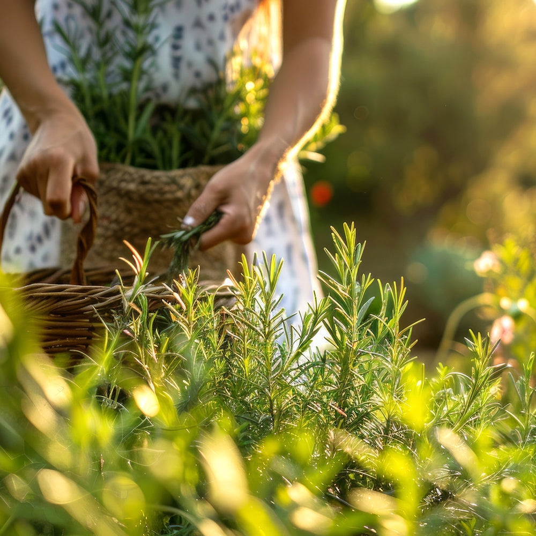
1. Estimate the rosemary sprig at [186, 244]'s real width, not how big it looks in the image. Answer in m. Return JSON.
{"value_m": 0.04}
